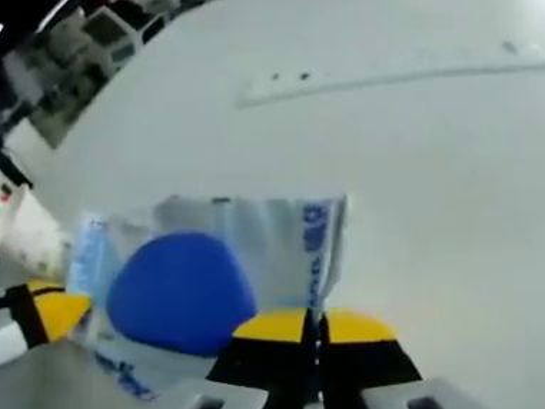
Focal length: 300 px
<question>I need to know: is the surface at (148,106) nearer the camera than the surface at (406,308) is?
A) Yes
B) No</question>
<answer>B</answer>
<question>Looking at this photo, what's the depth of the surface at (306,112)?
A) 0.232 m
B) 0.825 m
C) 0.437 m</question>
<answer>A</answer>
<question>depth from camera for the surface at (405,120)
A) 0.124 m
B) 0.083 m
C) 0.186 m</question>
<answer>C</answer>
